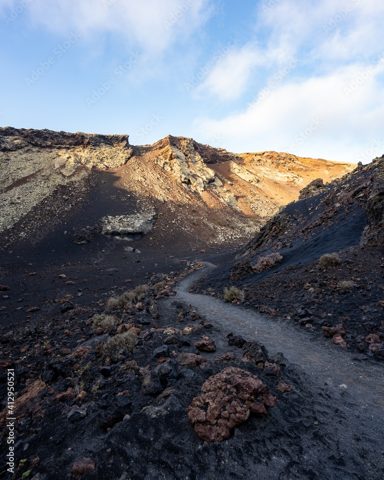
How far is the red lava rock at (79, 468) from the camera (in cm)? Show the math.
Endpoints: (67, 475), (94, 462)
Real size ≈ 32.6 cm
Apparent size = √((94 - 67)² + (475 - 462)²) = 30 px
Focal length ≈ 210 px
Depth = focal length × real size / apparent size = 210 × 32.6 / 30 = 228.2 cm
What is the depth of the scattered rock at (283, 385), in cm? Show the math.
Endpoints: (278, 382), (291, 390)
Real size ≈ 26.5 cm
Apparent size = √((291 - 278)² + (390 - 382)²) = 15 px
Depth = focal length × real size / apparent size = 210 × 26.5 / 15 = 371.0 cm
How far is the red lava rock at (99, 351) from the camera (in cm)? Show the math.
Endpoints: (99, 344), (98, 358)
Real size ≈ 35.5 cm
Apparent size = √((99 - 98)² + (358 - 344)²) = 14 px
Depth = focal length × real size / apparent size = 210 × 35.5 / 14 = 532.5 cm
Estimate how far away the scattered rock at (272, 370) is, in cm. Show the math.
Endpoints: (263, 368), (279, 370)
Real size ≈ 30.9 cm
Apparent size = √((279 - 263)² + (370 - 368)²) = 16 px
Depth = focal length × real size / apparent size = 210 × 30.9 / 16 = 405.6 cm
